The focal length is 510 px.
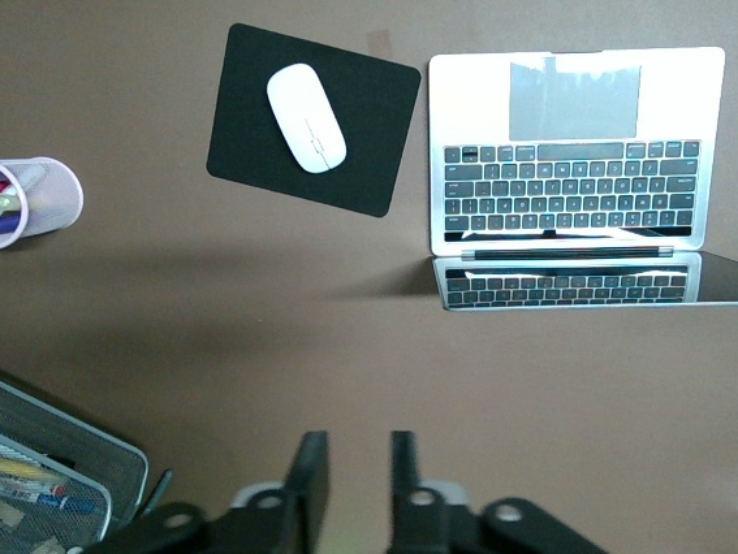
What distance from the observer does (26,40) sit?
21.32 inches

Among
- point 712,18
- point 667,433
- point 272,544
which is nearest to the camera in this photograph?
point 272,544

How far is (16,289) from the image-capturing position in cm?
60.9

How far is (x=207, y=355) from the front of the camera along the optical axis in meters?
0.61

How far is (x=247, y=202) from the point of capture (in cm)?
56.6

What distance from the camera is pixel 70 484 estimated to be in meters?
0.59

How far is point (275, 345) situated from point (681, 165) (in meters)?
0.49

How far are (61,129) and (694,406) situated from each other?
31.30 inches

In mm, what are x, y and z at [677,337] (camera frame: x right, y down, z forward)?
(359, 71, 570)

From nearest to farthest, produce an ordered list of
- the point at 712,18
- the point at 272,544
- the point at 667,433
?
1. the point at 272,544
2. the point at 712,18
3. the point at 667,433

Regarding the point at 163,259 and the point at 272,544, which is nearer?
the point at 272,544

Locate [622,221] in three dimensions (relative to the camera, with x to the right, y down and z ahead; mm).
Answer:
(278, -61, 538)

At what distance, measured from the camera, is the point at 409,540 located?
96 mm

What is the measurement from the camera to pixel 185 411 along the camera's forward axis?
632 millimetres

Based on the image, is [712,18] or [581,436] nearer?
[712,18]

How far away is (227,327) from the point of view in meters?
0.60

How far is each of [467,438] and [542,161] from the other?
340 mm

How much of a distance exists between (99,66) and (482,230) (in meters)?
0.45

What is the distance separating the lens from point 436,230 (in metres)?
0.56

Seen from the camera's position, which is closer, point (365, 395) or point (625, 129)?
point (625, 129)

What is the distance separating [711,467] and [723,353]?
15.1cm

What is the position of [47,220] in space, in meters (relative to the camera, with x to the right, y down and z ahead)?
(-0.336, -0.059, 0.537)

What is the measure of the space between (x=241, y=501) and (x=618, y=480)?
0.64 meters
